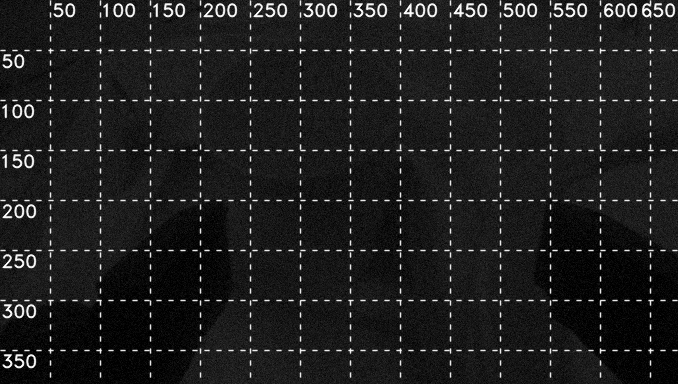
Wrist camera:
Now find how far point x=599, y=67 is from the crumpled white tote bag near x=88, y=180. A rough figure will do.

About 383 mm

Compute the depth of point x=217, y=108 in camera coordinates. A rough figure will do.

About 149 mm

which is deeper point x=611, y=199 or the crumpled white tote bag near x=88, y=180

Point x=611, y=199

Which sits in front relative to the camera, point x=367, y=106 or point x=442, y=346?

Point x=442, y=346

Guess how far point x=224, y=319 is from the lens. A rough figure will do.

About 190 mm

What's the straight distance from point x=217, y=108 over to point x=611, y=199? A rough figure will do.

About 240 mm

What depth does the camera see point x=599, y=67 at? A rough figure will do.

About 323 mm

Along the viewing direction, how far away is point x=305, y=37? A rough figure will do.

About 227 mm

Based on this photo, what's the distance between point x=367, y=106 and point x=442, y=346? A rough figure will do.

About 101 mm

